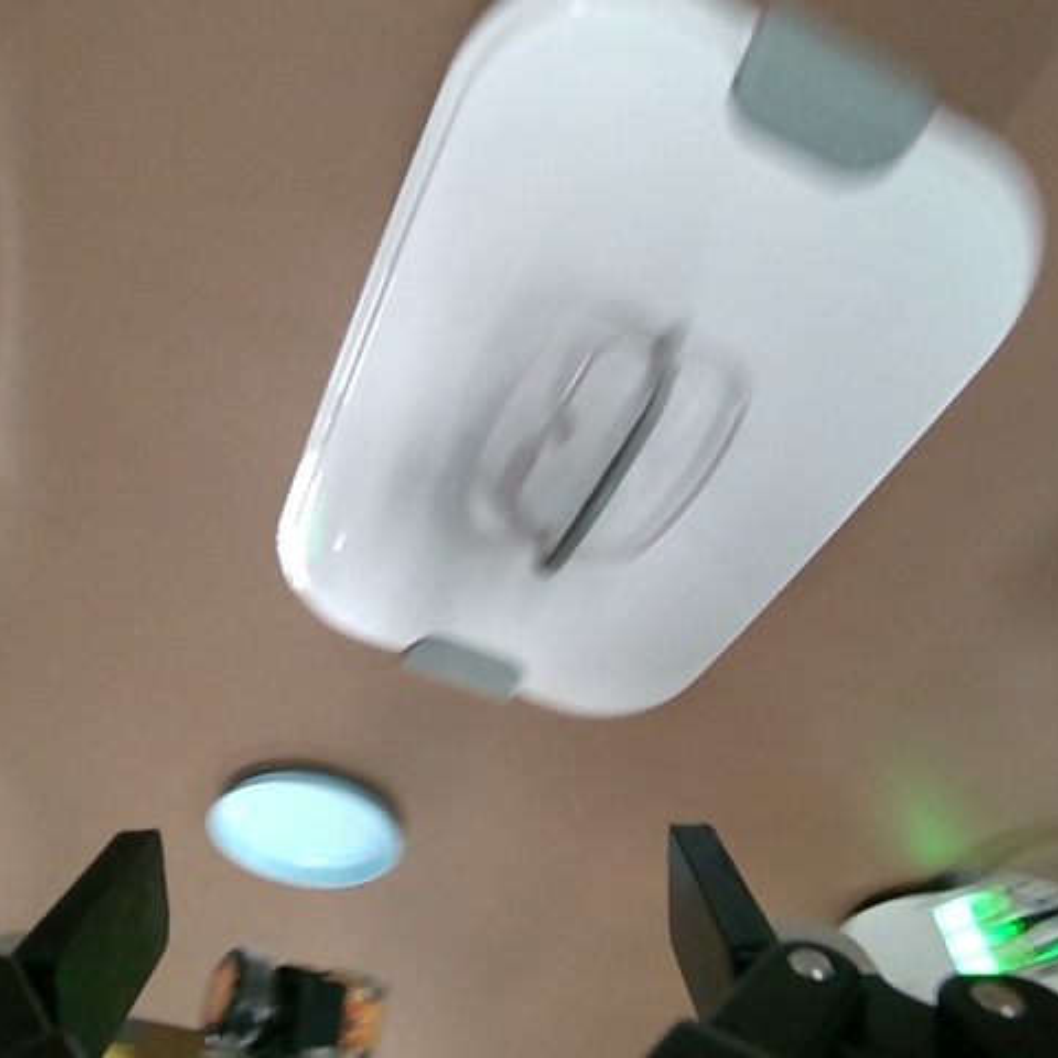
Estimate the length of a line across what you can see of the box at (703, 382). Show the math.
True size ≈ 23.6 cm
Edge pixels: (377, 252), (897, 460)
Apparent size = sqrt((897 - 377)^2 + (460 - 252)^2) = 560 px
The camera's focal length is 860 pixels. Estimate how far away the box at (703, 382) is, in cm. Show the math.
Distance = focal length * true size / apparent size = 860 * 23.6 / 560 = 36.2 cm
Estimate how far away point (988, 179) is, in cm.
29.5
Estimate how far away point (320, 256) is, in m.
0.489
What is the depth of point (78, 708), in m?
0.767
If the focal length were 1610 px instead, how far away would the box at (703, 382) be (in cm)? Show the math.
Distance = focal length * true size / apparent size = 1610 * 23.6 / 560 = 67.8 cm
